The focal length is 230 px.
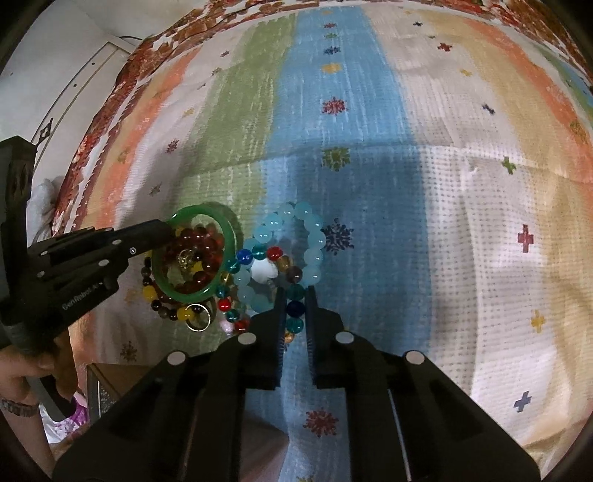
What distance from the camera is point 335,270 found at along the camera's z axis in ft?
0.440

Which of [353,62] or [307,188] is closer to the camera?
[307,188]

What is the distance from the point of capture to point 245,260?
133 mm

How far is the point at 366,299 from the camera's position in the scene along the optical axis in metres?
0.123

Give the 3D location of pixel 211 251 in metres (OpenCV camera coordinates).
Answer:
(-0.063, 0.009, 0.161)

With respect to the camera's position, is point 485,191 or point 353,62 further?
point 353,62

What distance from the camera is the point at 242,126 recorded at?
0.197 metres

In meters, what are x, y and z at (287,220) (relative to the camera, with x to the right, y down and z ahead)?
(-0.006, -0.013, 0.153)

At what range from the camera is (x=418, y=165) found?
13.3 cm

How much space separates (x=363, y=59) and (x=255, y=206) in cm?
19.8

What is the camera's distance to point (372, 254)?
13.0 centimetres

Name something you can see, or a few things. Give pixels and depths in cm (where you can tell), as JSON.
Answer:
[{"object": "bed", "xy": [463, 222], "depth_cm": 11.5}, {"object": "multicoloured bead bracelet", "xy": [296, 292]}]

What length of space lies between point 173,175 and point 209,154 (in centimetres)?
4.9

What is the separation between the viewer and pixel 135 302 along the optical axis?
7.00 inches

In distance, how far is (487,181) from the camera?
0.114 metres

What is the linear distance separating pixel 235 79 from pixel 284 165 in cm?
18.1

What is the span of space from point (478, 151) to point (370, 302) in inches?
5.47

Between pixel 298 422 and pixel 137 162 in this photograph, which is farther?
pixel 137 162
